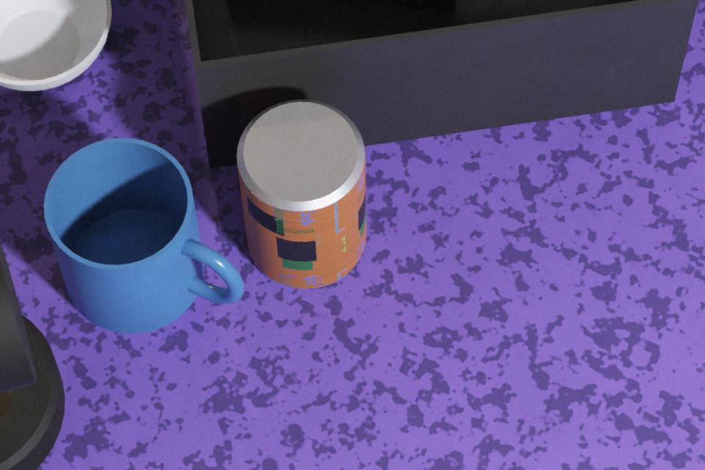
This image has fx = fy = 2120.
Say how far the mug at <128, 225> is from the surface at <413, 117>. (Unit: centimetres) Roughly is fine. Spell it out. Nineteen centimetres.
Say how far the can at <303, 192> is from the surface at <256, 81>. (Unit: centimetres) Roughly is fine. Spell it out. Nine centimetres.
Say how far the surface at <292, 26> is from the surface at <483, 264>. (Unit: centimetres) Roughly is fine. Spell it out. Twenty-one centimetres.
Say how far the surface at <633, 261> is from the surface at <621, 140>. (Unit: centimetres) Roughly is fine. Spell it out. Nine centimetres.
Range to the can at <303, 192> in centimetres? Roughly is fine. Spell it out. One hundred twenty-one centimetres.
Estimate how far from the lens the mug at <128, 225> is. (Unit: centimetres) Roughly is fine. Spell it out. One hundred thirty-two centimetres.
